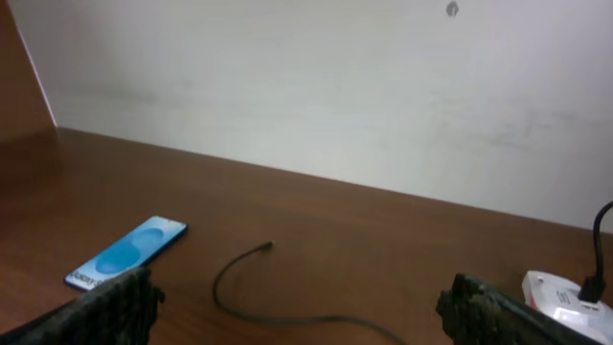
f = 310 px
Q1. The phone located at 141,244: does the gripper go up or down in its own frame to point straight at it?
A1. down

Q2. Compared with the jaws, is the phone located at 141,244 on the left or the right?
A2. left

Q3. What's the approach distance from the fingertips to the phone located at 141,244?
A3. 0.300 m

